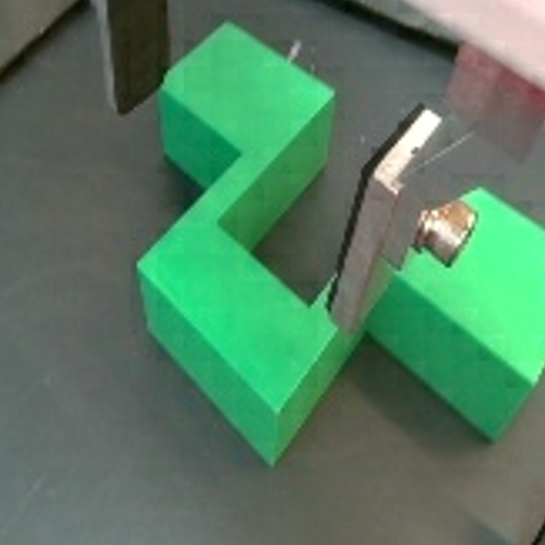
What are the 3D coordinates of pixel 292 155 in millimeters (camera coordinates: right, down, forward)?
(7, -35, 210)

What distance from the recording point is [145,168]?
23.5 cm

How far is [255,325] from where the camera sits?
0.16 metres

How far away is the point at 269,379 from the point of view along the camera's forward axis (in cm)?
15.4

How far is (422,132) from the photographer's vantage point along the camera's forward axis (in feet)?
0.38

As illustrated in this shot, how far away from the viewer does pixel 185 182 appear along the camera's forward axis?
0.762 ft

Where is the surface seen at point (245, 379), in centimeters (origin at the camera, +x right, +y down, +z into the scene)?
(-0.8, 2.4, 15.4)

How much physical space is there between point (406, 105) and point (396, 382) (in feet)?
0.38

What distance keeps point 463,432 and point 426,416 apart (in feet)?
0.04

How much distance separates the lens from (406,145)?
0.11 metres

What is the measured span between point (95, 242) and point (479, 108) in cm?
15.9

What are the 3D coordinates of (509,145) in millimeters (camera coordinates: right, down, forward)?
(42, -17, 101)

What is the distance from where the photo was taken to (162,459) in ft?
0.56

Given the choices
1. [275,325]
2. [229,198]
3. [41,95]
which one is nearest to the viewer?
[275,325]

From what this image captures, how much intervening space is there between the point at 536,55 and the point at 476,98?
3.3 centimetres

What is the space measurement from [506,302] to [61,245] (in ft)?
0.54

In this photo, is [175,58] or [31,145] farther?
[175,58]

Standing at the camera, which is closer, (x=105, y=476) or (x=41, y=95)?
(x=105, y=476)

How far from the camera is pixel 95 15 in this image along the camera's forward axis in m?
0.29

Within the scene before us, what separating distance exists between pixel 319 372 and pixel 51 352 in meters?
0.10

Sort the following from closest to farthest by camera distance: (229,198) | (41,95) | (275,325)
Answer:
(275,325)
(229,198)
(41,95)

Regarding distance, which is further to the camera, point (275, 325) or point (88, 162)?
point (88, 162)

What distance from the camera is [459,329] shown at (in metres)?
0.17
